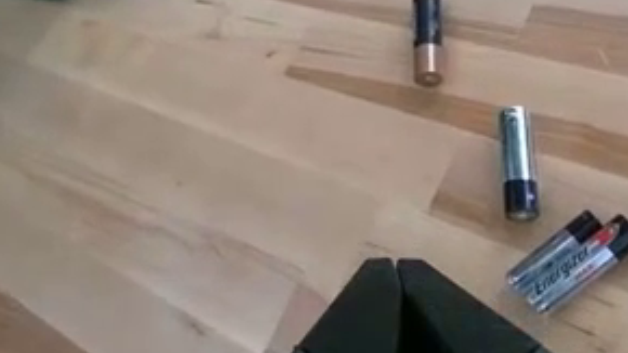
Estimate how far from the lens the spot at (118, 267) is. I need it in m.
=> 0.391 m
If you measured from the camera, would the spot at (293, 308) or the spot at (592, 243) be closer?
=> the spot at (592, 243)
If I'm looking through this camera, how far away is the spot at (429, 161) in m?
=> 0.327 m
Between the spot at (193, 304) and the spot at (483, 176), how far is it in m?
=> 0.157 m
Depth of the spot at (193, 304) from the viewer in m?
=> 0.358 m
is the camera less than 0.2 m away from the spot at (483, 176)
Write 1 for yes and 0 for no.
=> 0
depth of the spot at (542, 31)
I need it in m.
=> 0.326 m
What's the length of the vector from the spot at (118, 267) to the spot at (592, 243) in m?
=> 0.247 m
